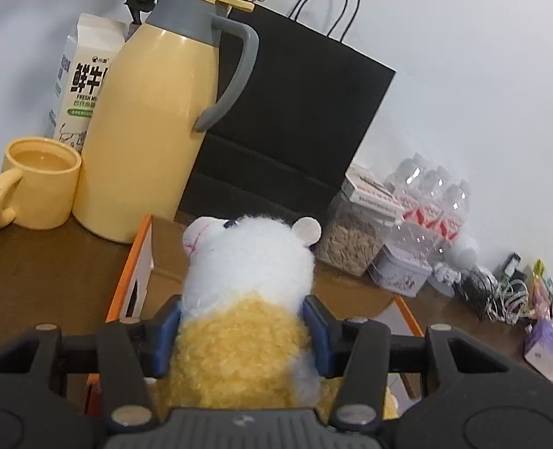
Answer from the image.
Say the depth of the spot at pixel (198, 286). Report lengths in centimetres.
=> 12.8 cm
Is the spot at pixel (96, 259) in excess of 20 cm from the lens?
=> yes
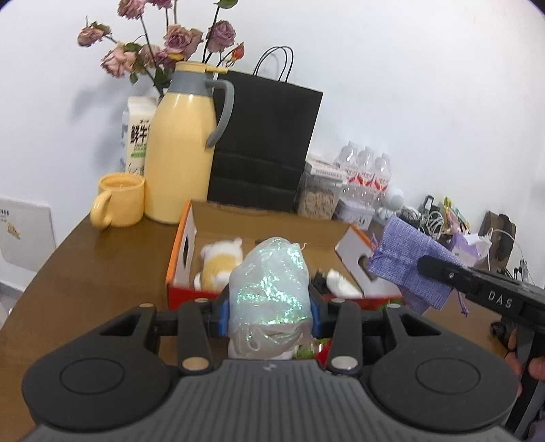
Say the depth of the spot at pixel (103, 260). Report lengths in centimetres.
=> 32.8 cm
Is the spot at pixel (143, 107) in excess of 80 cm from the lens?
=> no
